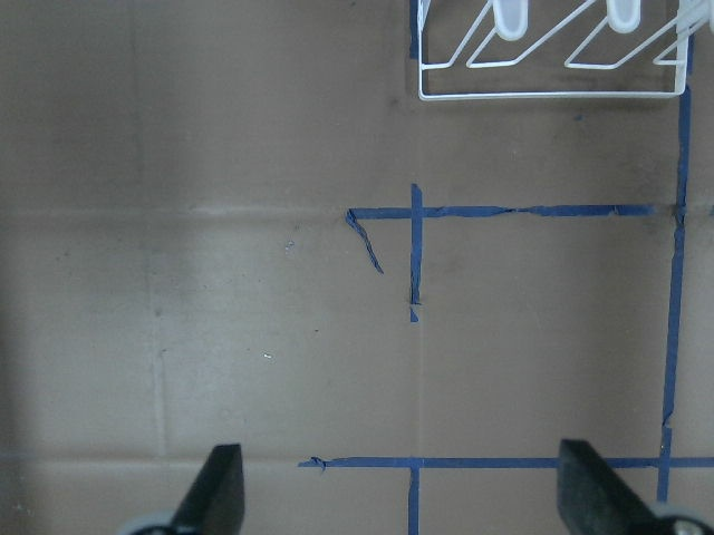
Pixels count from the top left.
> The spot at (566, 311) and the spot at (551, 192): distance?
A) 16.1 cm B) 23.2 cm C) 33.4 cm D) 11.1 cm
D)
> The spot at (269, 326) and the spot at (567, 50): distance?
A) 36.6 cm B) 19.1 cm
A)
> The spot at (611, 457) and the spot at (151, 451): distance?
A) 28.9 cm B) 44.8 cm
B)
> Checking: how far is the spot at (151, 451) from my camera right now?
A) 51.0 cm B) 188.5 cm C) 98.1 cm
A)
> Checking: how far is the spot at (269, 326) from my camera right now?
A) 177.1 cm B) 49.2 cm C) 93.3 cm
B)
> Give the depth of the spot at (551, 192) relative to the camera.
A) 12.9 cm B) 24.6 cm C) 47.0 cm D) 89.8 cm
C)
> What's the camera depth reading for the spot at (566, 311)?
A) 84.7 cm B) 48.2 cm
B)
